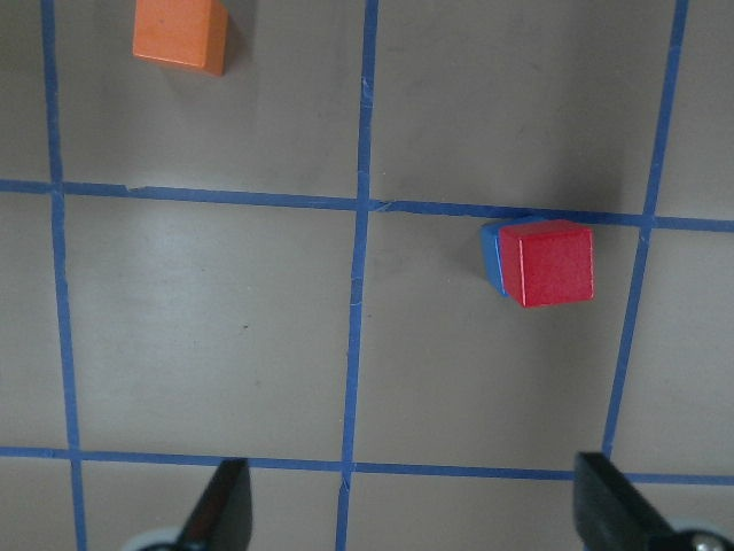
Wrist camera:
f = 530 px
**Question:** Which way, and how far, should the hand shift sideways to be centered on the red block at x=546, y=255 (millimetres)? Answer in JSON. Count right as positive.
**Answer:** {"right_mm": 103}

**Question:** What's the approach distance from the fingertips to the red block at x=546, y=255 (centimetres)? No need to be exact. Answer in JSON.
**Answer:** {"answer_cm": 20}

